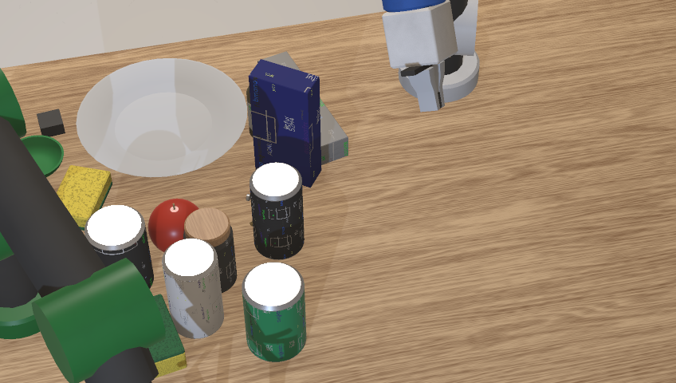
Prompt: Estimate the camera's range to the plate located at (161, 117). (Unit: meters) Round it. Just the number.
Response: 1.9

Prompt: which is nearer, the block located at (51, 123) or the can located at (274, 311)
Response: can

Prompt: Tell me the distance from the camera to the point at (259, 169). (Unit: meters) Round it. Just the number.
Response: 1.7

Prompt: How far away does the point at (332, 166) sit from the point where this was shot? (Unit: meters) Round it. Just the number.
Response: 1.9

Prompt: Pick the farther one: the point at (287, 323) or the point at (29, 92).
Response: point at (29, 92)

Prompt: The point at (129, 223): less than 2 m from camera?
Response: Yep

Prompt: I'd like the distance from the camera to the point at (406, 231). (Unit: meters) Round it. Just the number.
Response: 1.8

Prompt: Tell me how far it is between the can located at (274, 311) and the plate located at (161, 117). (Unit: meters) Round it. Just the number.
Response: 0.5

